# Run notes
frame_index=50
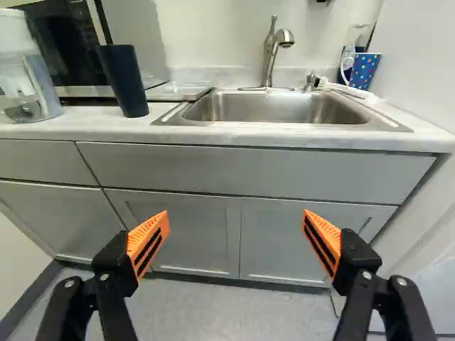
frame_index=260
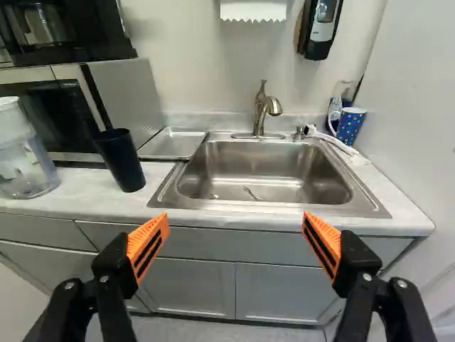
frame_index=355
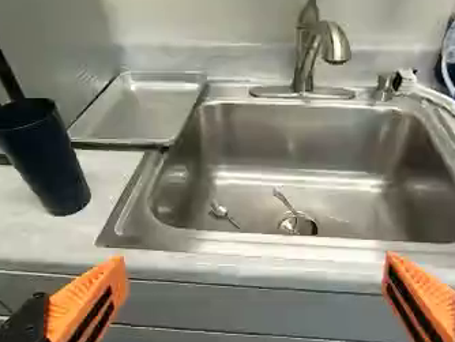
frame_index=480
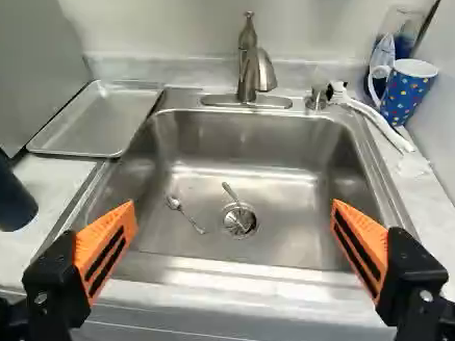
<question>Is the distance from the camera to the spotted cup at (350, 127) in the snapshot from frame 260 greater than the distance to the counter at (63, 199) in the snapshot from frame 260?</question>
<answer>Yes</answer>
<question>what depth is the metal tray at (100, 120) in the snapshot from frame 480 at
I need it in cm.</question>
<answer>60.9 cm</answer>
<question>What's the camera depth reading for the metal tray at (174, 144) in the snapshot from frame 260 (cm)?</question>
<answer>69.2 cm</answer>
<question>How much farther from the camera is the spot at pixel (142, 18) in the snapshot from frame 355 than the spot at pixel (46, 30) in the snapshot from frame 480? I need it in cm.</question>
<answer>28.9 cm</answer>
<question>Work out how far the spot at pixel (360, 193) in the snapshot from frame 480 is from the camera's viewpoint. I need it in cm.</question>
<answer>49.3 cm</answer>
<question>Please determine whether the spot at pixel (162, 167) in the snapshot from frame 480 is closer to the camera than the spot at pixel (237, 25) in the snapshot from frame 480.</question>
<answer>No</answer>
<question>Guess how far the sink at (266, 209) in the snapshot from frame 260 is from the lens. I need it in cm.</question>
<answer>41.9 cm</answer>
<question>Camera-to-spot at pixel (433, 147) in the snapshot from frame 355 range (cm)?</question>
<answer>59.3 cm</answer>
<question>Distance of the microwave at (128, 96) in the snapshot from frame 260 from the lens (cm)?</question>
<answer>54.1 cm</answer>
